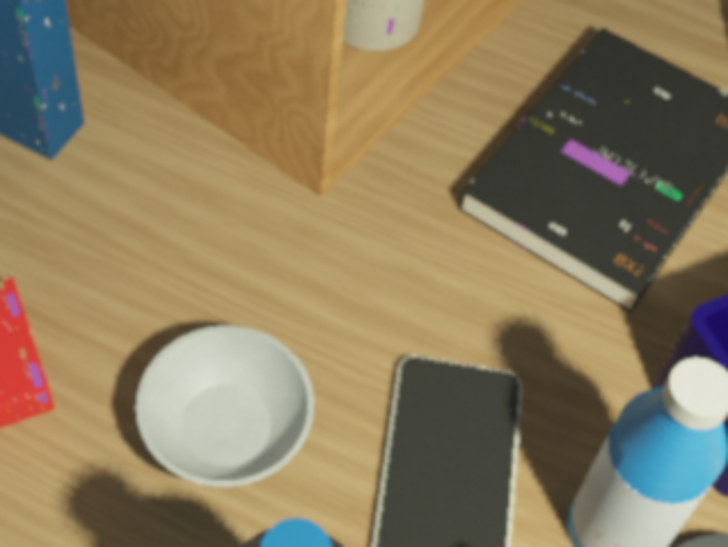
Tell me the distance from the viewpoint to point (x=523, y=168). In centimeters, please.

86.3 cm, roughly.

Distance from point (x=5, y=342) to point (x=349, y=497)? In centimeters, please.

Close to 22.3 cm.

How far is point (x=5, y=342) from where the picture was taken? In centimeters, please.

75.6 cm, roughly.

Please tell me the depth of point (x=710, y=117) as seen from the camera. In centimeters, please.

Roughly 89.9 cm from the viewpoint.

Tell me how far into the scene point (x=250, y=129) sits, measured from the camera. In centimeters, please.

Its depth is about 86.1 cm.

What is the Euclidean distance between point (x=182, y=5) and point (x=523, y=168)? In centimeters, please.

Best guess: 25.2 cm.

